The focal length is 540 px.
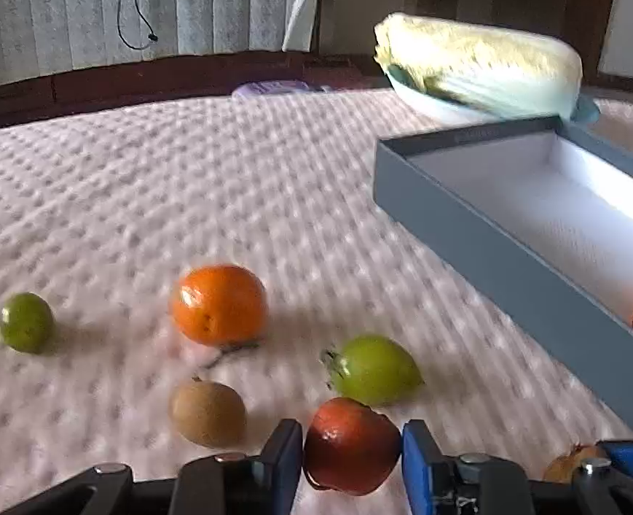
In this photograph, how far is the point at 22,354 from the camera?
0.225 meters

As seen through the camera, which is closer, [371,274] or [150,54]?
[371,274]

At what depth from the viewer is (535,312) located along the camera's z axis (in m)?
0.237

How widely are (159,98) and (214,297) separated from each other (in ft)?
5.360

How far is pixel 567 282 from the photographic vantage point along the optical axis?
21.2cm

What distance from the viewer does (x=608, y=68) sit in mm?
2415

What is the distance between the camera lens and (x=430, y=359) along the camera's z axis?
23.2cm

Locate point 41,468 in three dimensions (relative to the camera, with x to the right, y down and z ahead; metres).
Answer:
(-0.106, 0.077, 0.177)

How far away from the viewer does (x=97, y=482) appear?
0.092 metres

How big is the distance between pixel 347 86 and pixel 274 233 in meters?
1.689

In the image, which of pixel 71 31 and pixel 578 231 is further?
pixel 71 31

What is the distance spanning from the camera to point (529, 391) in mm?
217

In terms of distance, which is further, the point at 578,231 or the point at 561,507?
the point at 578,231

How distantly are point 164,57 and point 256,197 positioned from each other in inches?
58.04

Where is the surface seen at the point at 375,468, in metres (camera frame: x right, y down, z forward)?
(0.017, 0.061, 0.149)

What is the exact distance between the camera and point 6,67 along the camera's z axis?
149.7 cm

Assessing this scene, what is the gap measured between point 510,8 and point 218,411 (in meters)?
3.662

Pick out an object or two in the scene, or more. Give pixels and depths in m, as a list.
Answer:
- red fruit (352,456): 0.148 m
- plate (430,105): 0.424 m
- green tomato-like fruit (374,370): 0.200 m
- brown fruit (207,412): 0.184 m
- small lime (25,321): 0.217 m
